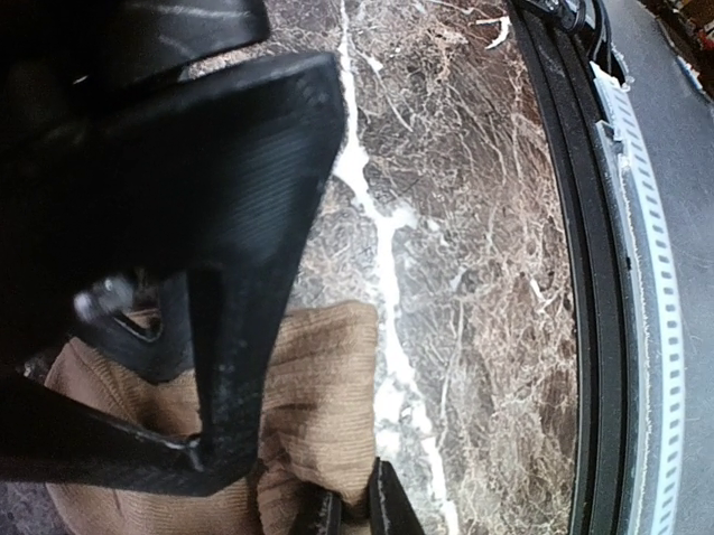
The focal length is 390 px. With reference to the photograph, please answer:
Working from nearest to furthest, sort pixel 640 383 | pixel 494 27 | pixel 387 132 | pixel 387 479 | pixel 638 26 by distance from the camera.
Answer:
pixel 387 479 → pixel 387 132 → pixel 640 383 → pixel 494 27 → pixel 638 26

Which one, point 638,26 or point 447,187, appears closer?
point 447,187

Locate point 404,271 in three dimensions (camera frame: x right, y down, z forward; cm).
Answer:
(1.7, 0.1, 13.5)

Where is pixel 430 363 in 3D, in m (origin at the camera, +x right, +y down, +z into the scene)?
(0.026, 0.033, 0.130)

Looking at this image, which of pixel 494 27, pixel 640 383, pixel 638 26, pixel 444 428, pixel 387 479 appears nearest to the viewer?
pixel 387 479

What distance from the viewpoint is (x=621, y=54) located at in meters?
0.269

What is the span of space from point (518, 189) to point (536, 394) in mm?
92

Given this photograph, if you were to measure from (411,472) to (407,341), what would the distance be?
0.152 ft

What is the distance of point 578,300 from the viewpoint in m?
0.165

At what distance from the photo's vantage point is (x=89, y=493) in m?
0.079

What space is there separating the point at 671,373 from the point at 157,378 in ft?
0.900

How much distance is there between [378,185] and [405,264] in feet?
0.102

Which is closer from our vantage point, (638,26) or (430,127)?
(430,127)

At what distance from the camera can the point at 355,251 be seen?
13.0cm

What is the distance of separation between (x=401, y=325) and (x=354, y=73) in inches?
4.17

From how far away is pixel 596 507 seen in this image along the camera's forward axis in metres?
0.143

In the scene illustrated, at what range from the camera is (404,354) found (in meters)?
0.127

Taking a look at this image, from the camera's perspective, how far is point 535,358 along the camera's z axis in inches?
5.80

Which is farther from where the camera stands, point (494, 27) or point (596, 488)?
point (494, 27)

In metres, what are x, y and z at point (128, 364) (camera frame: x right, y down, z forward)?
(-0.060, 0.026, 0.087)

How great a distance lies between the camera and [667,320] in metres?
0.190

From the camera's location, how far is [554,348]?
0.500ft

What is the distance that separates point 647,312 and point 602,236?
5.6 cm
